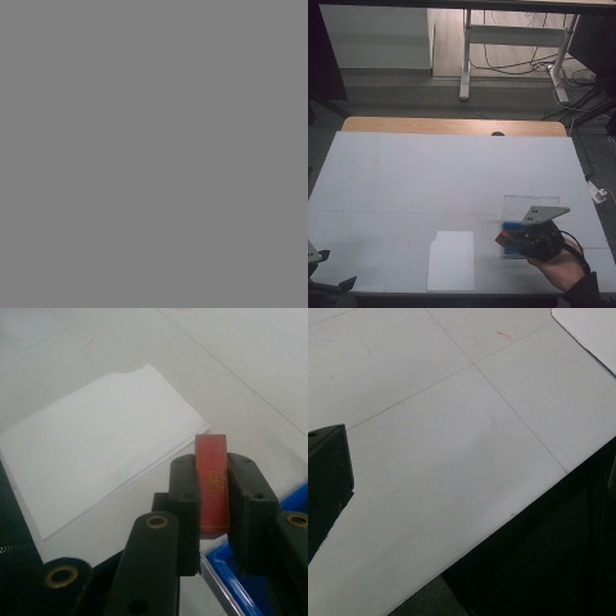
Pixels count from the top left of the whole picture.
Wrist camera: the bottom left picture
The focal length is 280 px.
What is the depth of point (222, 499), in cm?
9.2
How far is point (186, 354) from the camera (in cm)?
25.8
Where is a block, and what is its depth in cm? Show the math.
Position in the image: (212, 481)
Endpoints: (211, 434), (213, 538)
Apparent span = sqrt((213 - 211)^2 + (538 - 434)^2) = 104 px
Real span: about 3.8 cm
Depth = focal length * real span / apparent span = 280 * 3.8 / 104 = 10.2 cm
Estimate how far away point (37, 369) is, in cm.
26.7
